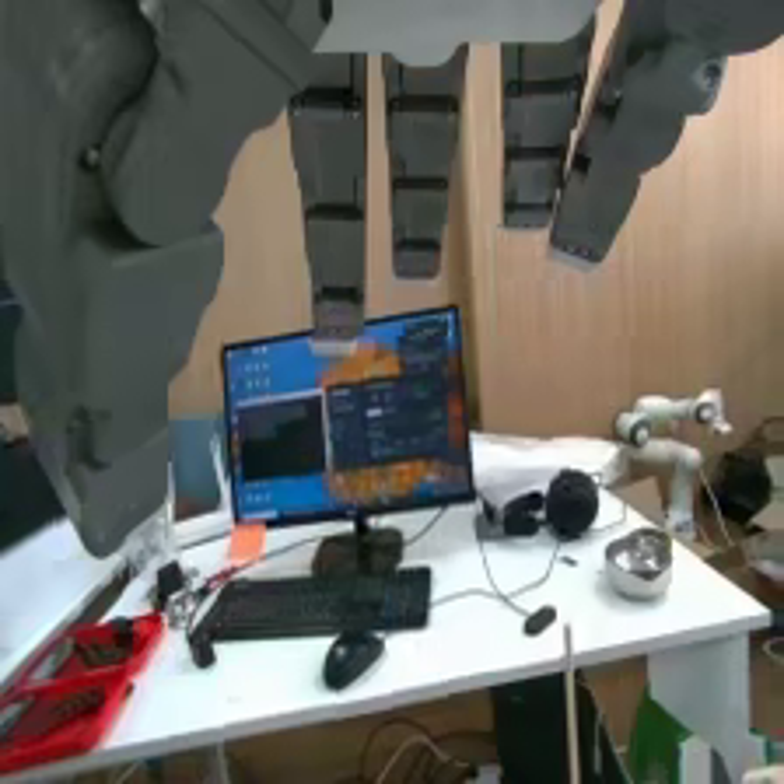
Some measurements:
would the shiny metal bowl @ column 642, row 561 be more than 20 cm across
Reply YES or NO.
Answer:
NO.
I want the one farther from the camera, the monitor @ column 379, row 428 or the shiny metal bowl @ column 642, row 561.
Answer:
The monitor.
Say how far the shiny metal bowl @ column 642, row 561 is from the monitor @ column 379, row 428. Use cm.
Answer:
Approx. 53.5 cm.
